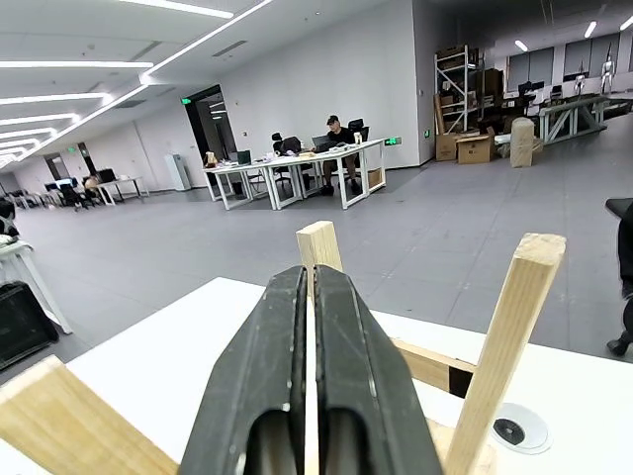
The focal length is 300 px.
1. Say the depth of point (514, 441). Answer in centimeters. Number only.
26.1
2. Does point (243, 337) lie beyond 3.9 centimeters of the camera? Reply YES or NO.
YES.
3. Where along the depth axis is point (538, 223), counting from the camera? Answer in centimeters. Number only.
171.3
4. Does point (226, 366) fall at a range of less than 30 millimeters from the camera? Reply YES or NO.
NO.
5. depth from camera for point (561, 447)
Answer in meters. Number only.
0.250
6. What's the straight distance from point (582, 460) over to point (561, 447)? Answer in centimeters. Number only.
1.5
